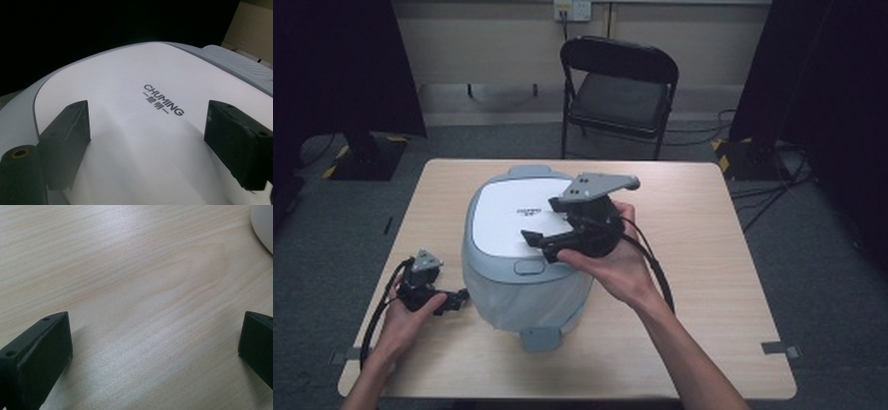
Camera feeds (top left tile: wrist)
Q1. Please estimate how far pixel (x=247, y=47) lies from pixel (x=255, y=143). In m, please. No need to be exact.
A1. About 1.7 m

Q2. Give me the depth of pixel (x=247, y=47). In m, please. No need to be exact.
A2. About 1.5 m

Q3. What depth does the camera see pixel (x=269, y=36) at (m)? No need to be exact.
A3. About 1.4 m

Q4. Need to know the nearer one: pixel (x=246, y=31) or pixel (x=255, y=143).
A4. Pixel (x=255, y=143)

Q5. Along the optical axis, what's the offset from pixel (x=267, y=168) to pixel (x=270, y=54) (m)? No need to be exact.
A5. About 1.3 m

Q6. please estimate depth for pixel (x=240, y=8)
In m, please. No need to be exact.
A6. About 1.4 m

Q7. dist pixel (x=267, y=168) to pixel (x=269, y=36) (m)? No need to be exact.
A7. About 1.6 m

